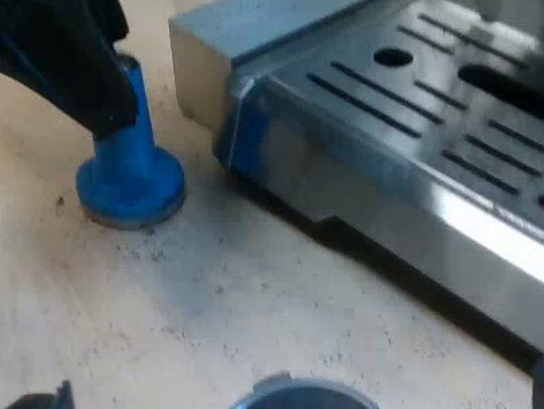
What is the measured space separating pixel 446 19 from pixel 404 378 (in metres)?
0.191

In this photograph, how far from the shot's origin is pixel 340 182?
0.342 m

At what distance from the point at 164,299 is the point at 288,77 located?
4.48 inches

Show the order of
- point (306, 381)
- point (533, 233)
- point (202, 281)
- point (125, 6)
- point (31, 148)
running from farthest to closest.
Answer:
point (125, 6)
point (31, 148)
point (202, 281)
point (533, 233)
point (306, 381)

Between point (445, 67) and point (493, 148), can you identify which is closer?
point (493, 148)

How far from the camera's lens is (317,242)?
1.228 ft

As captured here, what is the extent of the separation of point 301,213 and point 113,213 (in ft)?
0.285

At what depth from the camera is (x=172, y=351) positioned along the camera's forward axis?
327 mm

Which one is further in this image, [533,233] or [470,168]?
[470,168]

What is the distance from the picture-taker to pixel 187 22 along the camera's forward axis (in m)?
0.425

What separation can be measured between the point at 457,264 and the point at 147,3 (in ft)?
1.079

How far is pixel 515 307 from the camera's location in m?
0.294

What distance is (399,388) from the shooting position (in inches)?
12.25

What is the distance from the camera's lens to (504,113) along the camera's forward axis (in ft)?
1.157

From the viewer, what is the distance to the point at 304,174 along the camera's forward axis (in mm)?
357

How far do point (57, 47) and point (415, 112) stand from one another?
0.149 meters

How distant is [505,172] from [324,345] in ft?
0.325

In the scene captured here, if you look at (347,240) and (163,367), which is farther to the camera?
(347,240)

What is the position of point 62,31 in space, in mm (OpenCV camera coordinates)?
(-72, -59, 292)

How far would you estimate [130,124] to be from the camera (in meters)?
0.334

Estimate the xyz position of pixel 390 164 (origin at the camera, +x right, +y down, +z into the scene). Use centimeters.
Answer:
(4.7, -1.6, 32.8)

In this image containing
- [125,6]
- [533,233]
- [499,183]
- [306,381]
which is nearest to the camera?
[306,381]

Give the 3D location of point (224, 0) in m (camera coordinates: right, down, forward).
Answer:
(-0.025, -0.107, 0.444)
